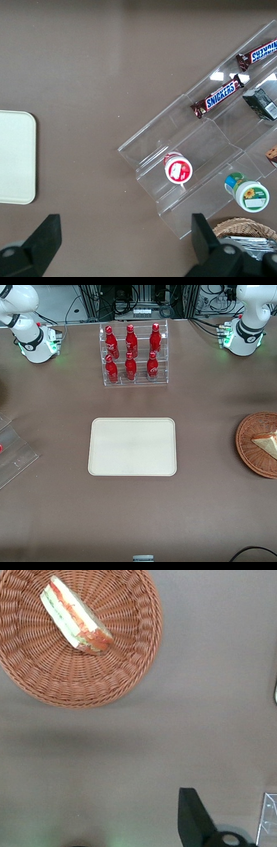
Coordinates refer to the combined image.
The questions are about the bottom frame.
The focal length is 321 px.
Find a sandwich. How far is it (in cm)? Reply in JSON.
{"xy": [76, 617], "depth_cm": 48.4}
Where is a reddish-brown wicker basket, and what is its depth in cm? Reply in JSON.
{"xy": [18, 645], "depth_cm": 57.9}
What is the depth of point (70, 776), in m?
0.662
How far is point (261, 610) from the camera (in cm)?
59.5
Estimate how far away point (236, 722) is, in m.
0.644
